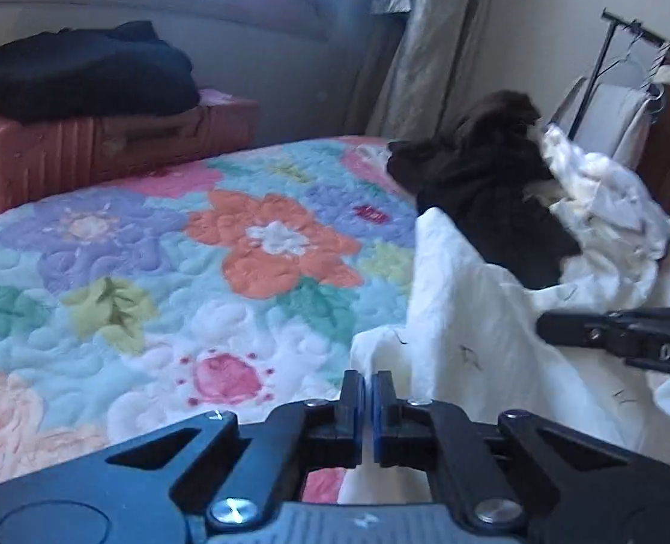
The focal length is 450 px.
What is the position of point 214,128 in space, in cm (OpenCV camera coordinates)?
(-16.7, -19.7, 57.9)

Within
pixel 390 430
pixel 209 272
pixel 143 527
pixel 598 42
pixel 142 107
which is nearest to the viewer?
pixel 143 527

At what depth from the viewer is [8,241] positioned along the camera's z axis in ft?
0.911

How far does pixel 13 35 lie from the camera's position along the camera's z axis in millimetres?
465

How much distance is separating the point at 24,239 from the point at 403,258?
348mm

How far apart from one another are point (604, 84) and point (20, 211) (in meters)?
1.243

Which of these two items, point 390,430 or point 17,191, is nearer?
point 390,430

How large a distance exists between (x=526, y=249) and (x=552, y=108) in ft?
3.350

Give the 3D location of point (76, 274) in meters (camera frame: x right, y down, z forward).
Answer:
(-0.184, 0.001, 0.281)

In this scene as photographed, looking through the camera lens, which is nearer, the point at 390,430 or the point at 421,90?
the point at 390,430

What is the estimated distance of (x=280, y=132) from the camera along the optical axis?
1.174 m

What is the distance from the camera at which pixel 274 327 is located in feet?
0.979

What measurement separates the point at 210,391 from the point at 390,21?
1286 mm

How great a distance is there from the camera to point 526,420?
0.275 ft

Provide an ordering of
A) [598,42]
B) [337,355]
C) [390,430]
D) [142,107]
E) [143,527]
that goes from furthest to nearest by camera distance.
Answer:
[598,42] > [142,107] > [337,355] > [390,430] > [143,527]

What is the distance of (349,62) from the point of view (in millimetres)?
1292

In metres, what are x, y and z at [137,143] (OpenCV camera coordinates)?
(-0.232, -0.150, 0.472)

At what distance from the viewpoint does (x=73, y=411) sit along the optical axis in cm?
19.8

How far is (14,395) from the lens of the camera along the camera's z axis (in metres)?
0.190

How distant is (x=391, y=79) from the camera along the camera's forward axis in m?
1.167

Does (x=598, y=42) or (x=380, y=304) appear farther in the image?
(x=598, y=42)

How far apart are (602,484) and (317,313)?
0.893 feet

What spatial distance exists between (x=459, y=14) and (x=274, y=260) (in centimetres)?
103.6
